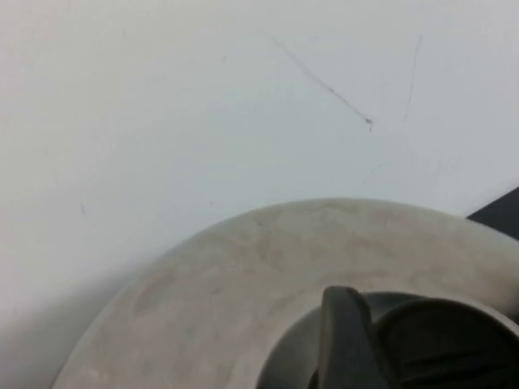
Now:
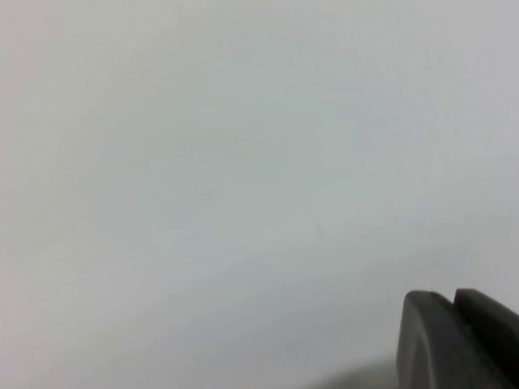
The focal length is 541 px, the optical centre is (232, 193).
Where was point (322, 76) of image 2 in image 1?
out of view
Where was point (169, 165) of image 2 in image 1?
out of view
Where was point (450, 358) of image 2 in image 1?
on the gripper
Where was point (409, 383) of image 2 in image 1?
on the gripper
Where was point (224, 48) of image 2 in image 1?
out of view
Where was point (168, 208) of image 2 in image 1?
out of view
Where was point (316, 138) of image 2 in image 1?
out of view
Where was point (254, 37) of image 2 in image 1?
out of view
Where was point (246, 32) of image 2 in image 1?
out of view
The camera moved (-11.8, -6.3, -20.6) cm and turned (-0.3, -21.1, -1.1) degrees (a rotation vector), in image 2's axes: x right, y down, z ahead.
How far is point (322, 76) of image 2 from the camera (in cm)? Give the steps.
In image 1: out of view, so can't triangulate
Depth ≈ 36.5 cm
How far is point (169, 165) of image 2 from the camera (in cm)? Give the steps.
In image 1: out of view, so can't triangulate
Depth ≈ 37.2 cm
